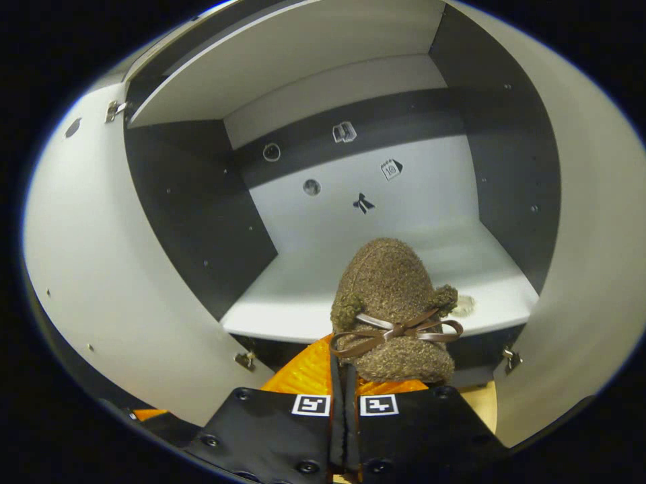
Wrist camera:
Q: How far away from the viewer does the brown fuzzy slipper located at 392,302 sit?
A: 12.0 centimetres
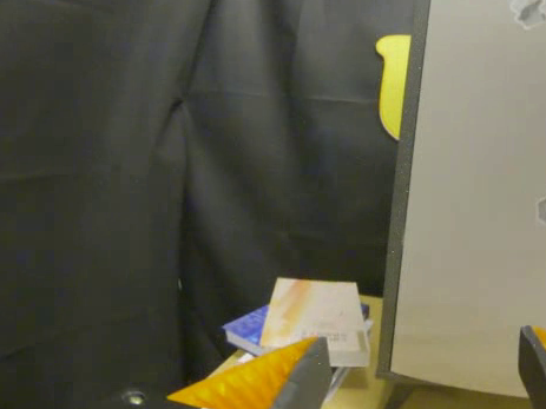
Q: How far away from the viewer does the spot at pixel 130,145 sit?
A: 96.7 centimetres
